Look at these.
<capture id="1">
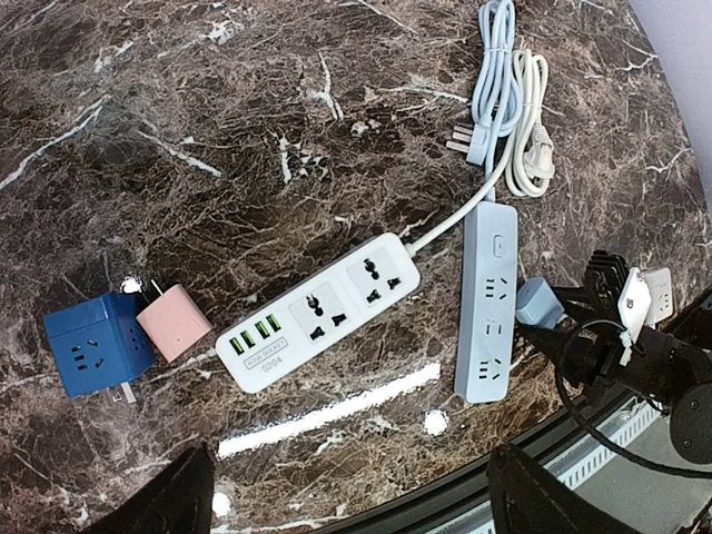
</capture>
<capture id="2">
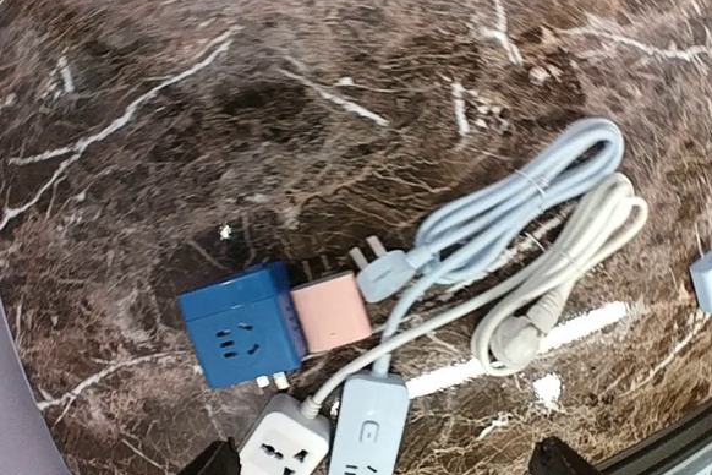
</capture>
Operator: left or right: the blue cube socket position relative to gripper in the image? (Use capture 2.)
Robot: left
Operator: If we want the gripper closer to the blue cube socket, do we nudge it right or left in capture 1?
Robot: left
